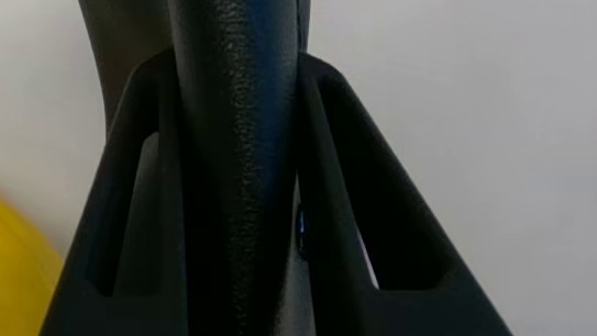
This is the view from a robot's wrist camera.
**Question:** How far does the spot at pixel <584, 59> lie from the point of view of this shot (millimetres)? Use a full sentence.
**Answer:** The depth of the spot at pixel <584, 59> is 281mm.

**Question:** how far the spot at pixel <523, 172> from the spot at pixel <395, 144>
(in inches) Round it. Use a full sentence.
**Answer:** Measured point to point, the spot at pixel <523, 172> and the spot at pixel <395, 144> are 2in apart.

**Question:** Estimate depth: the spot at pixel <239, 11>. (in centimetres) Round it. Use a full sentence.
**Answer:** In camera coordinates, the spot at pixel <239, 11> has a depth of 9cm.

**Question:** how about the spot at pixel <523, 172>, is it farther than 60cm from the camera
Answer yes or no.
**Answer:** no

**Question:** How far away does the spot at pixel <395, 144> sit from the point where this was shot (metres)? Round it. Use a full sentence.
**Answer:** The spot at pixel <395, 144> appears at a camera distance of 0.26m.

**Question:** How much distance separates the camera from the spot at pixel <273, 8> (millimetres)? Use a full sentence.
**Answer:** Seen from the camera, the spot at pixel <273, 8> lies at a depth of 96mm.

